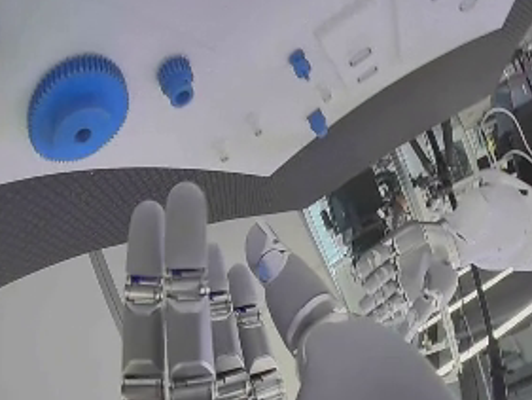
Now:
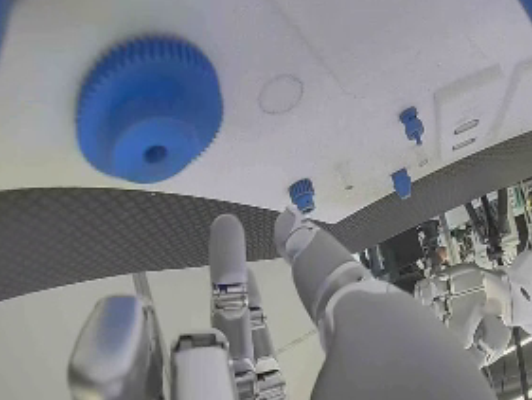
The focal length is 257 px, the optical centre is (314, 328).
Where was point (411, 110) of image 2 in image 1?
[298, 52]
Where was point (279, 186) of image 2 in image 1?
[199, 146]
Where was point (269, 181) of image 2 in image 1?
[188, 142]
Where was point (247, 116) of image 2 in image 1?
[151, 93]
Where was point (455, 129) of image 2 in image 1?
[349, 61]
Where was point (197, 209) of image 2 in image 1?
[132, 179]
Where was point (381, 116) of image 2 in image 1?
[271, 64]
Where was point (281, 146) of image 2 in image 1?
[188, 110]
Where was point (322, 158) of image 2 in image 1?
[229, 113]
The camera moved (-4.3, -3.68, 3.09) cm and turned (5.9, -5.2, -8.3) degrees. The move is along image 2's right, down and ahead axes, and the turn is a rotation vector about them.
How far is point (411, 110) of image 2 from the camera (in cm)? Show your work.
In image 1: (298, 52)
Lens distortion: too large to triangulate
Depth by eye ≈ 15.1 cm
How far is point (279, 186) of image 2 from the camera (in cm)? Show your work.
In image 1: (199, 146)
Lens distortion: too large to triangulate
Depth by eye ≈ 20.7 cm
